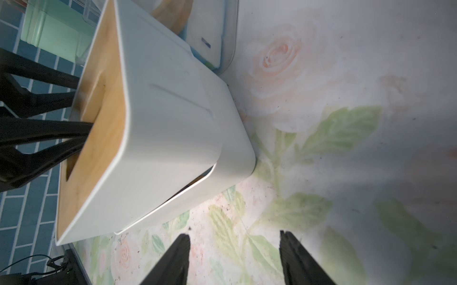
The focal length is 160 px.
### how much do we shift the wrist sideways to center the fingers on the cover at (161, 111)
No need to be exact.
I'd say 0.03 m to the left.

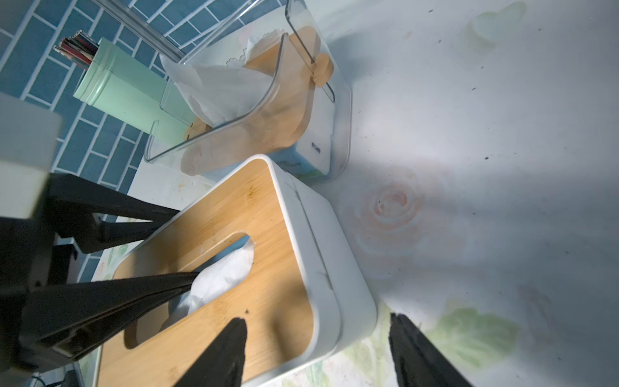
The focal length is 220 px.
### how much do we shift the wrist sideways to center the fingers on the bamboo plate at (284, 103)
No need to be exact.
I'd say 0.02 m to the left.

